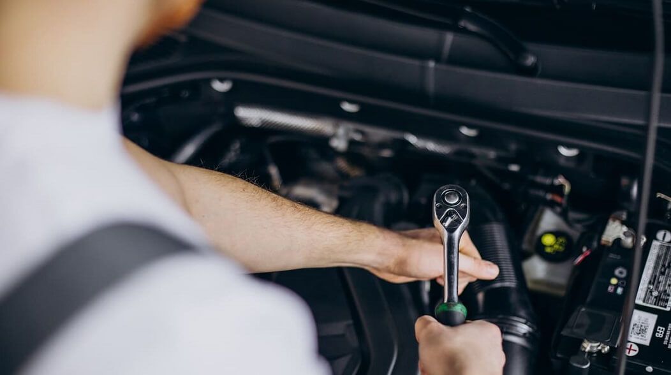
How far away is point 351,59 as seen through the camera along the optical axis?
112 centimetres

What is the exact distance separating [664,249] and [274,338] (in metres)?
0.69

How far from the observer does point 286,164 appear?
1.41 meters

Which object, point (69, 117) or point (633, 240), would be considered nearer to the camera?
point (69, 117)

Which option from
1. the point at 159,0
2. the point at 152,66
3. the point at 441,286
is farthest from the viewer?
the point at 152,66

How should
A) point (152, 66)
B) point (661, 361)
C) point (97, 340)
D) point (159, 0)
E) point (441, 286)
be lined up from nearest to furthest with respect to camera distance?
point (97, 340) → point (159, 0) → point (661, 361) → point (441, 286) → point (152, 66)

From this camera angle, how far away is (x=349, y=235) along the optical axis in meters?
1.04

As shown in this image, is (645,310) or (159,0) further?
(645,310)

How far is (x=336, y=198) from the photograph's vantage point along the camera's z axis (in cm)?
129

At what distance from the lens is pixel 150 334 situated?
48 centimetres

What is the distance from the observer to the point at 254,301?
54 cm

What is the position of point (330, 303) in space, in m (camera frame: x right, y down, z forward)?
(-0.01, 0.19, 1.05)

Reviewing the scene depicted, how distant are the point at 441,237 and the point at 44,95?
558mm

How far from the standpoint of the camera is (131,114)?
1340 millimetres

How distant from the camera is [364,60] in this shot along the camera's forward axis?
1110 millimetres

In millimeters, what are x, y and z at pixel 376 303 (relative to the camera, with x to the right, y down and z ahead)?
(66, 189, 1028)

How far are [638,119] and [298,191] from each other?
2.14 feet

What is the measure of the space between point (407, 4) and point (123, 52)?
61 centimetres

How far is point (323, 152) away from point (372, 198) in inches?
9.1

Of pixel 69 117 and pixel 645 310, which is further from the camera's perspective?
pixel 645 310

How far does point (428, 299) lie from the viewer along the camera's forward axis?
108 cm

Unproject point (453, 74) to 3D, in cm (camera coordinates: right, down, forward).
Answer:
(20, -19, 106)

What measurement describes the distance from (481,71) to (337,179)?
423mm
